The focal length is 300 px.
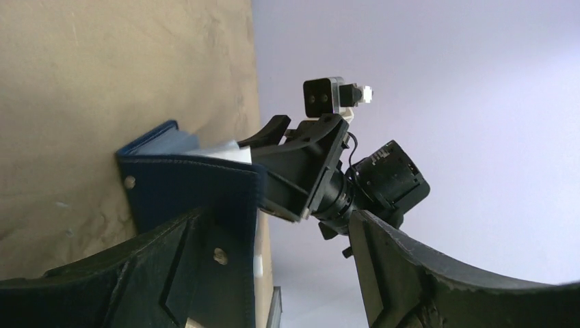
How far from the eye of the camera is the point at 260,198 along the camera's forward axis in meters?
0.13

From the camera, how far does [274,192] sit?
23.2cm

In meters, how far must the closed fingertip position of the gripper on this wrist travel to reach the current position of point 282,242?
0.57

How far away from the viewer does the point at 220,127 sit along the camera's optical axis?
0.34 meters

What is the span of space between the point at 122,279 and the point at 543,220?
80.1 centimetres

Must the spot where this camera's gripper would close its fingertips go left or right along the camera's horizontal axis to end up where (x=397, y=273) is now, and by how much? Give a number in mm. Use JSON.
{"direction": "right", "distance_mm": 37}

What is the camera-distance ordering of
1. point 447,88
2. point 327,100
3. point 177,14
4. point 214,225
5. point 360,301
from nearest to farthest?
point 214,225
point 177,14
point 327,100
point 447,88
point 360,301

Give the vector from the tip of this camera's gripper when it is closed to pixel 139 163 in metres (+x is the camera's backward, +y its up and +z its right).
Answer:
(-0.006, 0.025, -0.074)

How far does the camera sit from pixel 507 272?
66.8 cm

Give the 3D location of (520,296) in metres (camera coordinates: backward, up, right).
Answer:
(-0.042, -0.019, 0.032)

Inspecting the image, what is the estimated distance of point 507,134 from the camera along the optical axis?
22.83 inches

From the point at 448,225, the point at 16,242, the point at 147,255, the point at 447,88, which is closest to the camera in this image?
the point at 147,255

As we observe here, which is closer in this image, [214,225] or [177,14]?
[214,225]

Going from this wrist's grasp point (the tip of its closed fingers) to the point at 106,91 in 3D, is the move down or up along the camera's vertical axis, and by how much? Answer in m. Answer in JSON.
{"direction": "up", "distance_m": 0.063}

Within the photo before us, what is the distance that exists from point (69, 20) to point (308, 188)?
0.18 metres

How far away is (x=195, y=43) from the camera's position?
0.27 metres

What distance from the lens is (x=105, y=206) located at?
0.15 metres

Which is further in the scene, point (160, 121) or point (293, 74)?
point (293, 74)

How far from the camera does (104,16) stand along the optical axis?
0.502 feet

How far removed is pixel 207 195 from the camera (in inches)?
5.58

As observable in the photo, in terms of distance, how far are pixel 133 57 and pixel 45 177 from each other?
0.303 ft

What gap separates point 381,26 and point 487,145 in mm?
317

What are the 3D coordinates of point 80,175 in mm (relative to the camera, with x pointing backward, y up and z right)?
(-136, -5, -99)

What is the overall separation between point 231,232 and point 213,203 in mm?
16

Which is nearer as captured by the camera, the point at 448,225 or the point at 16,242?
the point at 16,242

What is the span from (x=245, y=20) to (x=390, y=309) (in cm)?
47.4

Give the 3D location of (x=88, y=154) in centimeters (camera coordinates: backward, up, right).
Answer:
(-14.1, 0.5, -9.9)
